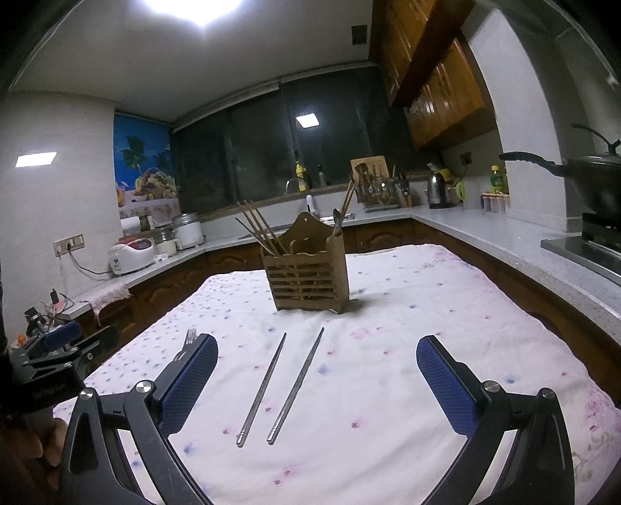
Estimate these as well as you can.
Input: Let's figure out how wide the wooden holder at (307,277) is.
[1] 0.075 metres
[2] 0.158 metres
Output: [2]
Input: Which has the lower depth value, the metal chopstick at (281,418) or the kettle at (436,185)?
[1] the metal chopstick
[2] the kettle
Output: [1]
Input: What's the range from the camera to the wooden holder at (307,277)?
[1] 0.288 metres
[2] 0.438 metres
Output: [2]
